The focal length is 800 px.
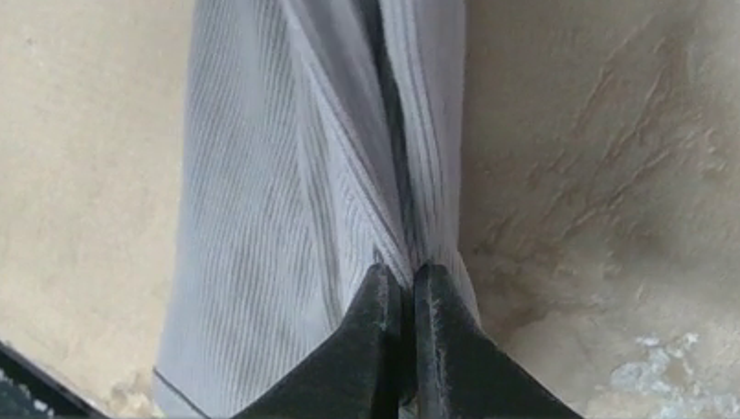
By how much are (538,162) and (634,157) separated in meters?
0.024

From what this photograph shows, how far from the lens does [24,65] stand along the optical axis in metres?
0.308

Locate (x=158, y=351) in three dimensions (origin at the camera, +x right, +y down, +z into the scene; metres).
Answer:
(-0.071, 0.048, 0.275)

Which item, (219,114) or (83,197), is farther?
(83,197)

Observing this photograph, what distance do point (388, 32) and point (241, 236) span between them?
4.20 inches

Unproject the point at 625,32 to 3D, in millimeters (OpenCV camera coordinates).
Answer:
(55, -38, 168)

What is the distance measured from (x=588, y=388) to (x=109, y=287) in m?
0.193

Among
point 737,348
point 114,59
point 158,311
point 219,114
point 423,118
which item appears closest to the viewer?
point 423,118

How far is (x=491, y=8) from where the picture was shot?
0.608 ft

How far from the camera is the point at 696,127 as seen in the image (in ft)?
0.536

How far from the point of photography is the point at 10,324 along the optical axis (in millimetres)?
366

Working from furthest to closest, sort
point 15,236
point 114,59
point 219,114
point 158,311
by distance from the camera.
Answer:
1. point 15,236
2. point 158,311
3. point 114,59
4. point 219,114

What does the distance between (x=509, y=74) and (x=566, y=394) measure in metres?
0.081

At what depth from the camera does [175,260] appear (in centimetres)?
28.2

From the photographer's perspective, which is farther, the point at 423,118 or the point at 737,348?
the point at 737,348

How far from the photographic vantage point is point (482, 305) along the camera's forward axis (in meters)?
0.209

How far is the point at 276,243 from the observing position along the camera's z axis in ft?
0.721

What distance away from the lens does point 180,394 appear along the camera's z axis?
0.883ft

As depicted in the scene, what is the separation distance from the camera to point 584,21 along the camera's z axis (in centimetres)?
17.2

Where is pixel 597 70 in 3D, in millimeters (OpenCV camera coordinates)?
(50, -31, 173)

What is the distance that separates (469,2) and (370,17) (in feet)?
0.188

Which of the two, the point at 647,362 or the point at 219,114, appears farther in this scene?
the point at 219,114

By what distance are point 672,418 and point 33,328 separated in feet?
0.908
